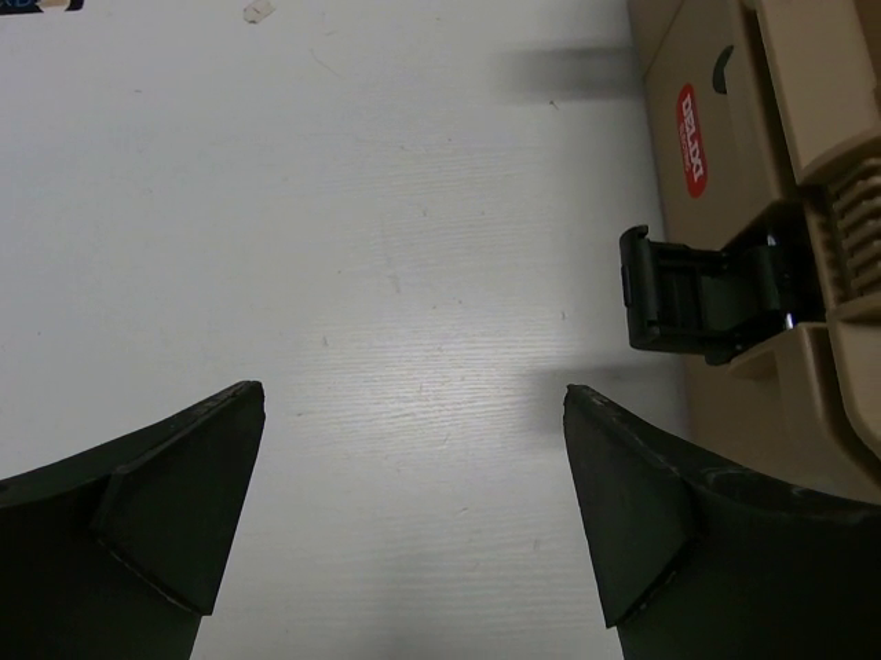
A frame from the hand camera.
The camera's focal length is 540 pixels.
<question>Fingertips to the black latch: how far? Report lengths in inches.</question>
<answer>6.2</answer>
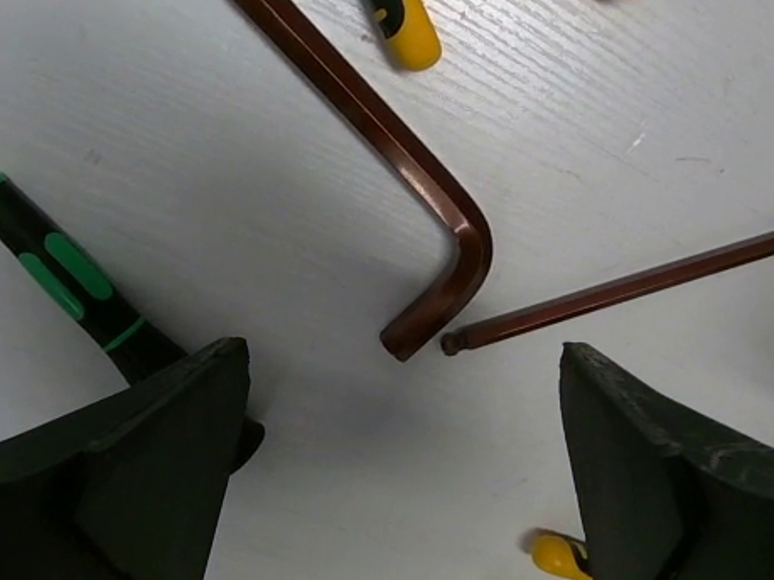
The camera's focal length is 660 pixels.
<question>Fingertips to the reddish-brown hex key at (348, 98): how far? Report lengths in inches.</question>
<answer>2.6</answer>
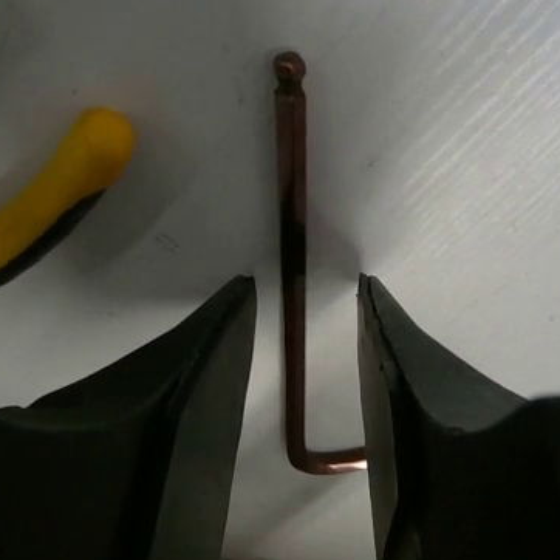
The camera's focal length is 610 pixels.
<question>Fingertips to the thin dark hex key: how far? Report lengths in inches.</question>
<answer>2.3</answer>
